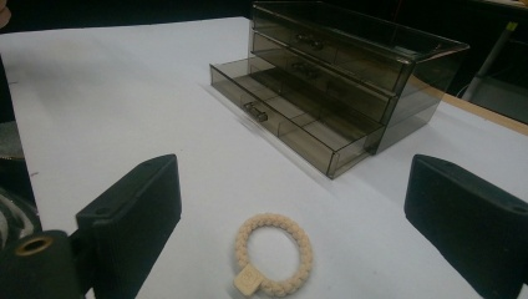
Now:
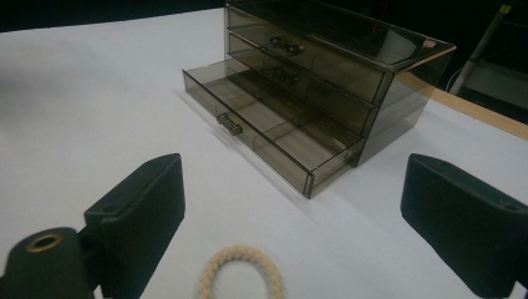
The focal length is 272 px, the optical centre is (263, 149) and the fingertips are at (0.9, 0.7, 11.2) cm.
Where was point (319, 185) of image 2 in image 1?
[341, 167]
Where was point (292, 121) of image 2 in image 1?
[312, 113]
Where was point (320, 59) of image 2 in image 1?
[342, 53]
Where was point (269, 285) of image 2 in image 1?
[299, 248]
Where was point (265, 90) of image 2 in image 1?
[288, 84]
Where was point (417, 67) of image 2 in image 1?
[434, 61]
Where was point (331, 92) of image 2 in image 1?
[353, 84]
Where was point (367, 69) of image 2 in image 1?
[387, 60]
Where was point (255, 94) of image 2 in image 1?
[277, 89]
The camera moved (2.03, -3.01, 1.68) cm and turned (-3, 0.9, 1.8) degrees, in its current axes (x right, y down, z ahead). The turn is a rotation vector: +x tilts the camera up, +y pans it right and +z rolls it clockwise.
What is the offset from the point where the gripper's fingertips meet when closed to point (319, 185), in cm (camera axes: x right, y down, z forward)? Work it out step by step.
Same point in image 1: (341, 167)
Lens distortion: small
With the camera's turn undone = (341, 167) rotated by (3, -0.9, -1.8) degrees = (337, 150)
Shift in y = 150 - 185 = -35 px
Pixels from centre = 150 - 149 = 1 px
Depth = (focal length * move down - pixels from centre * move ahead) / shift = (272 * (-3.01) - 1 * 1.68) / (-35) = (-818.72 - 1.68) / (-35) = -820.4 / (-35) = 23.4 cm
Right of the camera = (x - centre x) * depth / focal length = (319 - 263) * 23.4 / 272 = 4.8 cm
Down from the camera = (y - centre y) * depth / focal length = (185 - 149) * 23.4 / 272 = 3.1 cm
Offset = (right, down, depth) - fingertips = (4.8, 3.1, 23.4) - (0.9, 0.7, 11.2) = (3.9, 2.4, 12.2) cm
Between the fingers? no
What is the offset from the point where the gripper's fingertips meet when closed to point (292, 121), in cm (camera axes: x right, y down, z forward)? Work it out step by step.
Same point in image 1: (312, 113)
Lens distortion: small
With the camera's turn undone = (312, 113) rotated by (3, -0.9, -1.8) degrees = (307, 97)
Shift in y = 97 - 121 = -24 px
Pixels from centre = 97 - 149 = -52 px
Depth = (focal length * move down - pixels from centre * move ahead) / shift = (272 * (-3.01) - (-52) * 1.68) / (-24) = (-818.72 - (-87.36)) / (-24) = -731.36 / (-24) = 30.5 cm
Right of the camera = (x - centre x) * depth / focal length = (292 - 263) * 30.5 / 272 = 3.3 cm
Down from the camera = (y - centre y) * depth / focal length = (121 - 149) * 30.5 / 272 = -3.1 cm
Offset = (right, down, depth) - fingertips = (3.3, -3.1, 30.5) - (0.9, 0.7, 11.2) = (2.4, -3.8, 19.3) cm
Between the fingers? no
